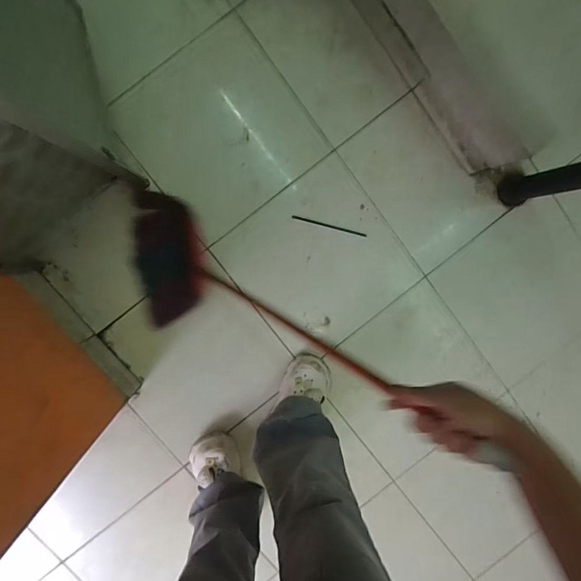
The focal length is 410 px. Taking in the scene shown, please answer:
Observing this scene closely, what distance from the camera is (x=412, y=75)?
96.4 centimetres

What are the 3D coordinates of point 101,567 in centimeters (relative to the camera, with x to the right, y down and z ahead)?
(-48.3, 70.8, 105.9)

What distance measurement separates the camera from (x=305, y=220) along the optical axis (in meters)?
1.02

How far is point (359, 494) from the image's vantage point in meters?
1.11

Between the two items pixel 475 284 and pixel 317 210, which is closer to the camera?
pixel 317 210

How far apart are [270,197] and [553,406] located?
3.086 ft

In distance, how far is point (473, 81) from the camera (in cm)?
83.5

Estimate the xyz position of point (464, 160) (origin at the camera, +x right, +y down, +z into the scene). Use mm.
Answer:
(423, -317, 1009)

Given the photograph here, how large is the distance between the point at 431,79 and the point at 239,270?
2.017ft

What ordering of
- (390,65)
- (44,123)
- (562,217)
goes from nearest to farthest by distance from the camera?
(44,123) → (390,65) → (562,217)

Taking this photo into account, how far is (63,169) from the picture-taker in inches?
24.92

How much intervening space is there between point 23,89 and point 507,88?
80.3 centimetres

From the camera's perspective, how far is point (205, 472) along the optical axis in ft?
3.24

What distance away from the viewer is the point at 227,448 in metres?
1.05

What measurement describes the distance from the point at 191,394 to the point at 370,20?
95.6 centimetres

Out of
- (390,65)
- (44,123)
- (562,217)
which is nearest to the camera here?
(44,123)

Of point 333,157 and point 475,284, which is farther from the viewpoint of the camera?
point 475,284

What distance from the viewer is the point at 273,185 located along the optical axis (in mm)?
995

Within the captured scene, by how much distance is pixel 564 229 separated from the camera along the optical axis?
1.08 m

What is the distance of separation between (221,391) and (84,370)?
0.34 metres

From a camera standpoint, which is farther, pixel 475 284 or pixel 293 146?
pixel 475 284

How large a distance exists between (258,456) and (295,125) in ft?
2.45

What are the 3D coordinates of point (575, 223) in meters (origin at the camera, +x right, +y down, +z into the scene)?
(0.736, -0.174, 1.070)
